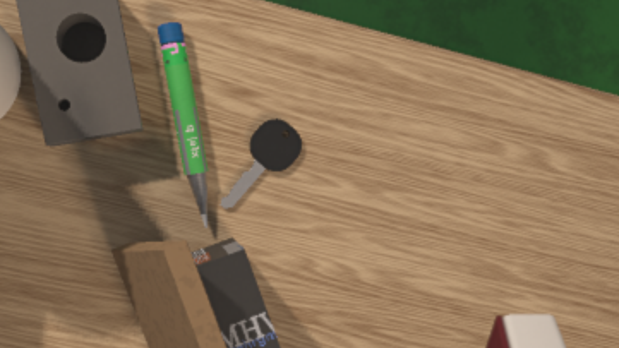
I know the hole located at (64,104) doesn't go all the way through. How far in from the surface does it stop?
0.7 centimeters
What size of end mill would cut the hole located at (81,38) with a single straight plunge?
2.2 centimeters
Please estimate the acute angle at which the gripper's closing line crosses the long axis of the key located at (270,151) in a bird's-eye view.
48°
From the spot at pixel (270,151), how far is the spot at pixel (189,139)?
4.1 centimeters
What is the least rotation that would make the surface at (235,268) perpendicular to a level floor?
90°
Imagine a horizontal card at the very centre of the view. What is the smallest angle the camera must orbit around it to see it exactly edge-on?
79°
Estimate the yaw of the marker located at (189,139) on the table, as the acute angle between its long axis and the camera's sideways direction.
80°
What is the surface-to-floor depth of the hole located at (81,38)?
2.2 centimeters
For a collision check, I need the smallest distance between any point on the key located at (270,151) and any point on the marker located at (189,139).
0.7 centimeters
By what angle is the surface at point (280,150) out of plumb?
90°
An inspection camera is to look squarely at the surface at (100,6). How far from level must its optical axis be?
89°
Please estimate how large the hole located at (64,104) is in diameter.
0.6 centimeters
